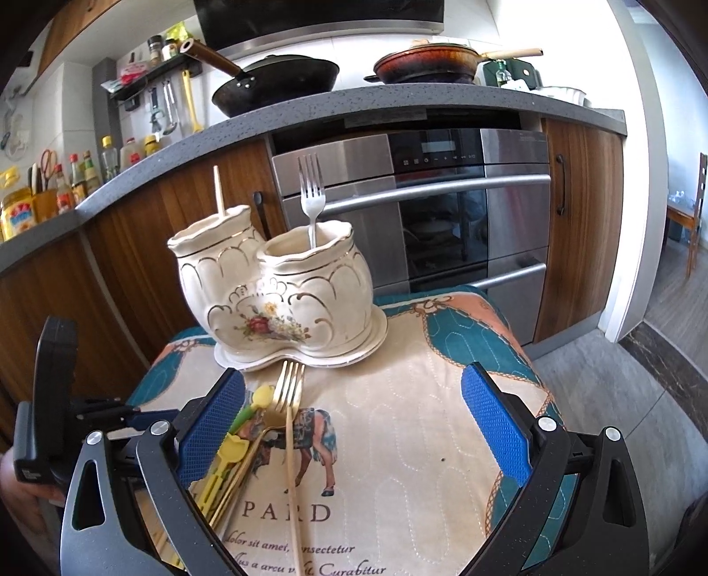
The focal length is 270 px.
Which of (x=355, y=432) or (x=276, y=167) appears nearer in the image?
(x=355, y=432)

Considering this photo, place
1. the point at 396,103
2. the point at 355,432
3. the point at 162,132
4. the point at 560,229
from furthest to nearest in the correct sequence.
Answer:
the point at 162,132
the point at 560,229
the point at 396,103
the point at 355,432

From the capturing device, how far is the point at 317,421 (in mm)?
196

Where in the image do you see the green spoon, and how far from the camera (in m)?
[248,414], 0.205 m

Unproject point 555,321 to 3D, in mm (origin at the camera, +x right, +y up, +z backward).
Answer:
(634, -91, -689)

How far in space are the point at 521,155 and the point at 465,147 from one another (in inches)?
5.85

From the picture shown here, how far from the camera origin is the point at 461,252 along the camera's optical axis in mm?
532

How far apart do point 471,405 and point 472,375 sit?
14 millimetres

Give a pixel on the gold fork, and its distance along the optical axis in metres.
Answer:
[283, 399], 0.219 metres

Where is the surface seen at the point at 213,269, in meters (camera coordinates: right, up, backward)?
(-0.111, 0.018, -0.193)

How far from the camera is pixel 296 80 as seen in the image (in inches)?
19.61

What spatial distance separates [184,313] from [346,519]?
524 millimetres

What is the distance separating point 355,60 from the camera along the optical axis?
0.738 meters

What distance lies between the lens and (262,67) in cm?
42.6

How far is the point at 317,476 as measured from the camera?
0.500ft

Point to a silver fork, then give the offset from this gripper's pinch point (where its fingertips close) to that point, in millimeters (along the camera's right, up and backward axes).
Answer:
[311, 194], offset (-42, 130, -117)

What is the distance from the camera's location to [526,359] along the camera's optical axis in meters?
0.205

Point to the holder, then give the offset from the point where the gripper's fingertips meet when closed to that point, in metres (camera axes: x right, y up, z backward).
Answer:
(283, 292), offset (-0.053, 0.037, -0.067)

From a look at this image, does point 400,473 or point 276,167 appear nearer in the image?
point 400,473

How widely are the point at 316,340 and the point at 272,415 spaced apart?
0.074 metres

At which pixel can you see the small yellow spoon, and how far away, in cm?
[230, 452], 16.9 cm

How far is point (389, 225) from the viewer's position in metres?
0.482
